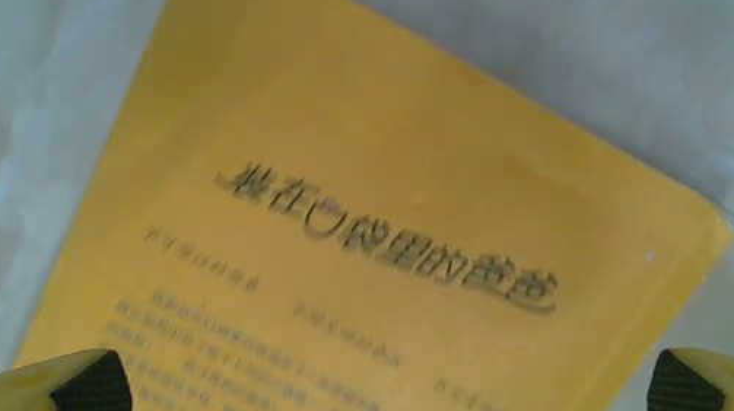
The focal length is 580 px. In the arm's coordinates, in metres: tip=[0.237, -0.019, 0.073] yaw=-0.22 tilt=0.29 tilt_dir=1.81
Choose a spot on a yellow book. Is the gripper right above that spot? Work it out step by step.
Yellow book: pixel (359, 171)
Going straight down, the gripper lands at: (414, 267)
Error right in the image ≈ -0.013 m
Error up in the image ≈ 0.024 m
Image right, in the arm's axes = (cos(yaw), sin(yaw)) = (cos(-0.22), sin(-0.22)) = (0.976, -0.218)
Image up, in the arm's axes = (-sin(yaw), cos(yaw)) = (0.218, 0.976)
Move = error right · image right + error up · image up = -0.013 · (0.976, -0.218) + 0.024 · (0.218, 0.976) = (-0.007, 0.026) m
Target = tip + move = (0.237, -0.019) + (-0.007, 0.026) = (0.230, 0.007) m
Length of the move = √((-0.007)² + 0.026²) = 0.027 m
Lined up (within 0.02 m)? 0.027 ≥ 0.02, so no
